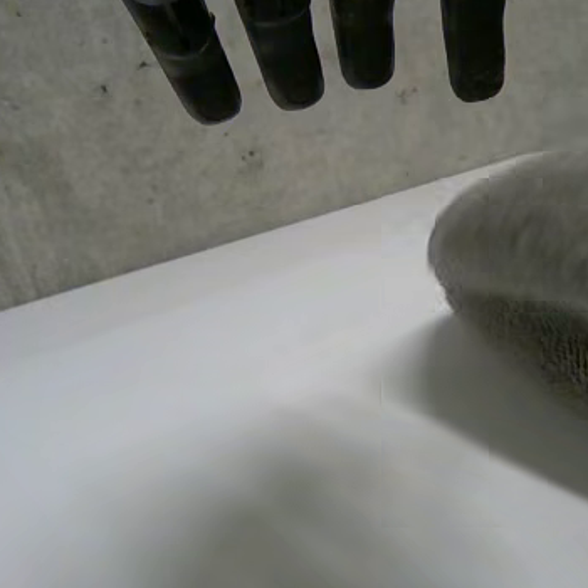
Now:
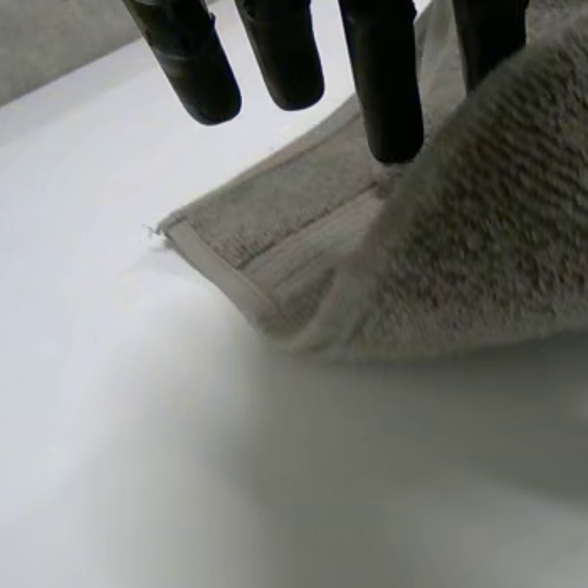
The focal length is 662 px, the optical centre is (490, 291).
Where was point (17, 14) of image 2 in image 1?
[96, 209]
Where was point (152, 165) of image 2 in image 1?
[182, 416]
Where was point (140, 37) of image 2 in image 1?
[214, 247]
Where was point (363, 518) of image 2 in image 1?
out of view
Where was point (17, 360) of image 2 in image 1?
out of view
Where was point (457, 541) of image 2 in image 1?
out of view
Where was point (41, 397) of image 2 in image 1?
out of view
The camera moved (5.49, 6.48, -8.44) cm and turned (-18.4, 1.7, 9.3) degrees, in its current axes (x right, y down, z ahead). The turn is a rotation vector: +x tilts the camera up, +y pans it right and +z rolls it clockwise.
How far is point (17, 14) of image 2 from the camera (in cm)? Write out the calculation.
In image 1: (96, 209)
Lens distortion: too large to triangulate
Depth by eye ≈ 57.9 cm
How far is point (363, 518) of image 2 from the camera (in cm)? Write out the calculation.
In image 1: out of view, so can't triangulate
Depth by eye ≈ 24.2 cm
